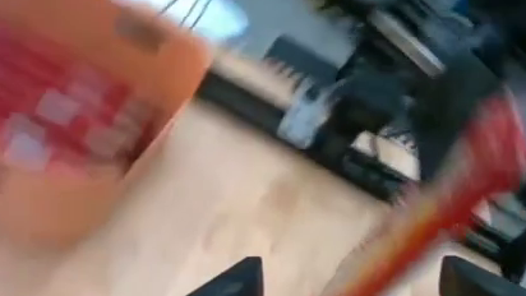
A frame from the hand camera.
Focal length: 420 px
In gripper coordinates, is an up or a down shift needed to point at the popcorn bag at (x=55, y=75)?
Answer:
Up
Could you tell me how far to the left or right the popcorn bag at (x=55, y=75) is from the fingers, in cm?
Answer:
Left: 23.4 centimeters
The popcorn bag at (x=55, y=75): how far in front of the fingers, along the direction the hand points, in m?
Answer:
0.267 meters
